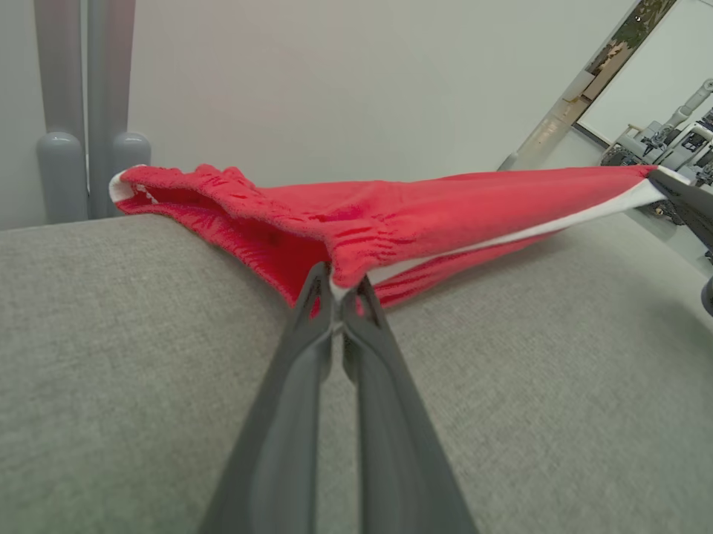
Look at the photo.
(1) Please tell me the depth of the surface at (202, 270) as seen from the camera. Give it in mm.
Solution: Estimated at 134 millimeters.
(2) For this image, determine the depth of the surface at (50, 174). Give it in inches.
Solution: 14 inches or so.
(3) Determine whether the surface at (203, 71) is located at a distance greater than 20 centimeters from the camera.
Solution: Yes
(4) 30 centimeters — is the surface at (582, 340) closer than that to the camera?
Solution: Yes
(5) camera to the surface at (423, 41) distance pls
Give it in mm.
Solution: Somewhere near 530 millimeters.
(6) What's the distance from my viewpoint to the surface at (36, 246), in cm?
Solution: 11 centimeters or so.
